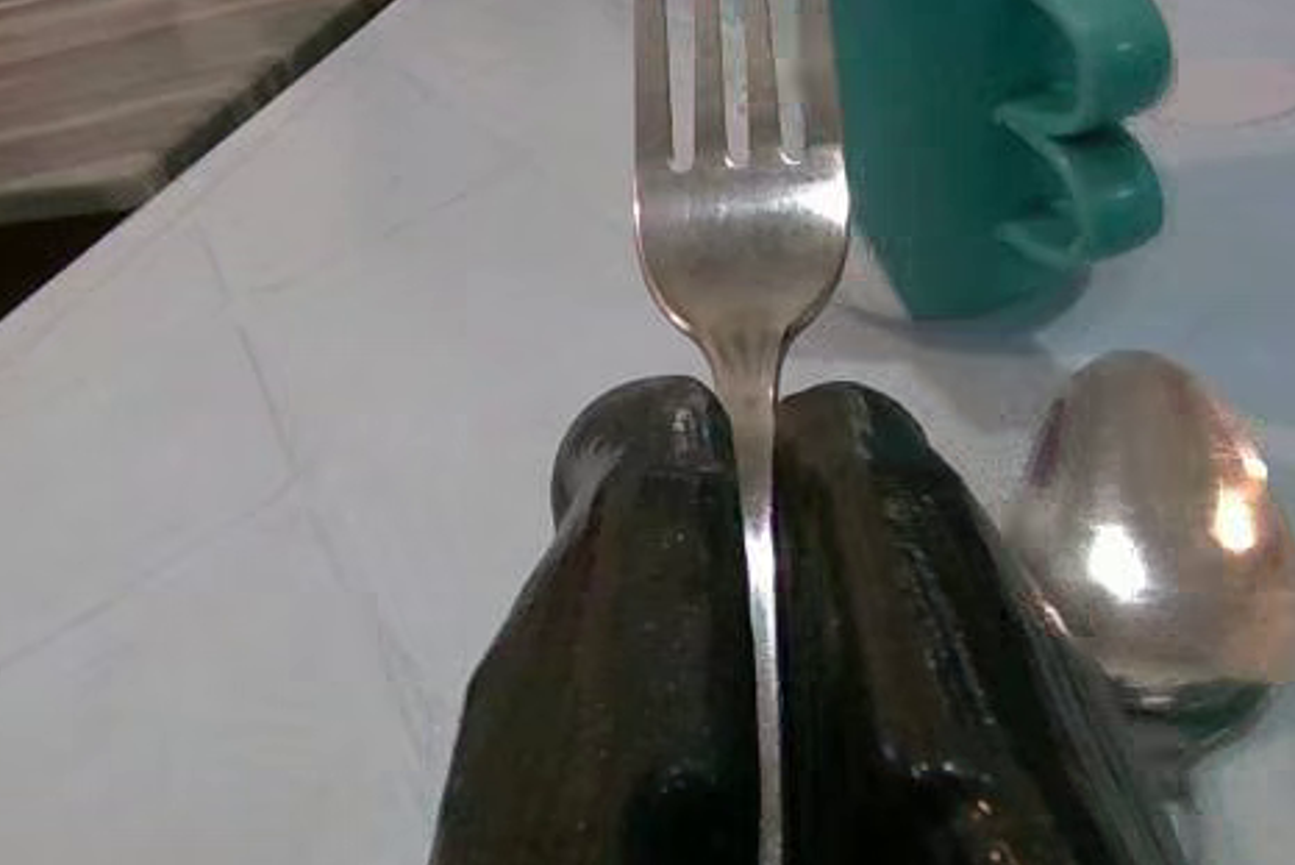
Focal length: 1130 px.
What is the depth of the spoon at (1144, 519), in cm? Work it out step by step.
Actual span ≈ 5.5 cm
Opposite edges: (1052, 400), (1275, 688)
Span in the image = √((1275 − 1052)² + (688 − 400)²) = 364 px
Distance from the camera = focal length × actual span / span in the image = 1130 × 5.5 / 364 = 17.1 cm
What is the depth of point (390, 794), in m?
0.178
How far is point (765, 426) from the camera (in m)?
0.103
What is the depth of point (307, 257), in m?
0.359
